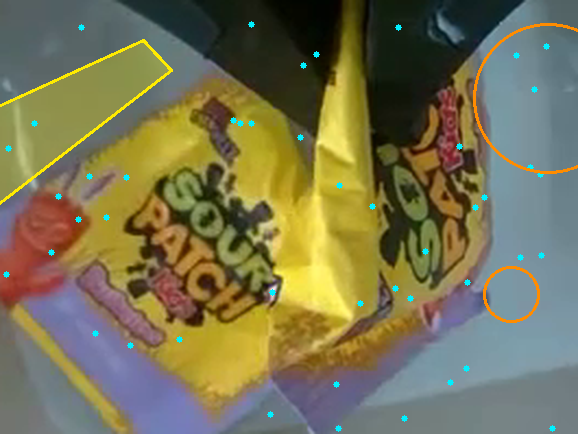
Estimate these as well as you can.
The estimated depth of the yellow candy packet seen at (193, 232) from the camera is 17 cm.
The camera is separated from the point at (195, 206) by 17 cm.
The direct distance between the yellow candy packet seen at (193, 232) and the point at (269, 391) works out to 4 cm.
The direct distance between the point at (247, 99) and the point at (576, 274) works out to 9 cm.
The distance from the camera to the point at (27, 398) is 19 cm.
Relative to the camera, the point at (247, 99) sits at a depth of 17 cm.
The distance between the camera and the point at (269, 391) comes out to 18 cm.
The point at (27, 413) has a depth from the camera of 19 cm.
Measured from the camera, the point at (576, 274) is 17 cm away.
